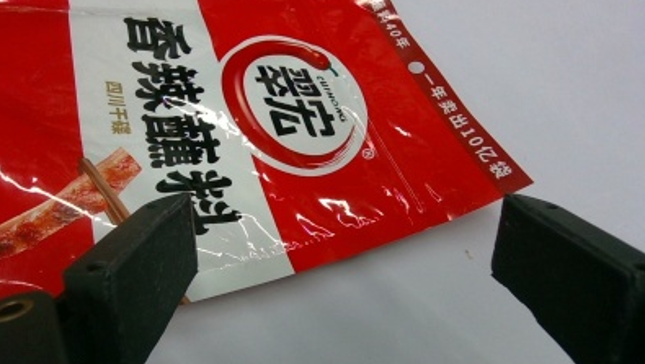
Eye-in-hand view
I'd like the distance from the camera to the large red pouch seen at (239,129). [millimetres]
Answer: Approximately 146 millimetres.
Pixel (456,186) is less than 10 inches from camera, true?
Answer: yes
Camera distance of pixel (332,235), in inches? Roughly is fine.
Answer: Around 5 inches.
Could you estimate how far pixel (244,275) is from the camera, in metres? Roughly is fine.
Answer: Roughly 0.12 metres from the viewpoint.
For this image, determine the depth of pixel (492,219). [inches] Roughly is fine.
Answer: I'd estimate 6 inches.
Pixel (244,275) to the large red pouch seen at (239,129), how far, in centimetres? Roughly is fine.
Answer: Close to 6 centimetres.
